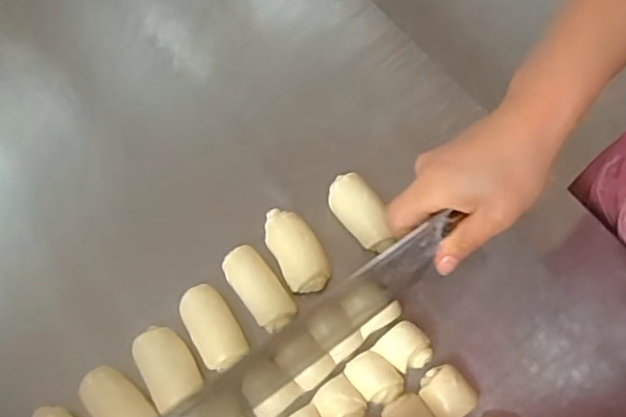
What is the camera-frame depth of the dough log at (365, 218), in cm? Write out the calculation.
Edge pixels: (334, 180), (390, 245)
Actual span parallel to the image plane ≈ 7.5 cm
Span in the image = sqrt((390 - 334)^2 + (245 - 180)^2) = 86 px
Focal length ≈ 610 px
Distance from the camera = focal length * actual span / span in the image = 610 * 7.5 / 86 = 53.2 cm
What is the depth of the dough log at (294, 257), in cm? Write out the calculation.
Edge pixels: (274, 209), (318, 291)
Actual span parallel to the image plane ≈ 8.1 cm
Span in the image = sqrt((318 - 274)^2 + (291 - 209)^2) = 93 px
Distance from the camera = focal length * actual span / span in the image = 610 * 8.1 / 93 = 53.1 cm
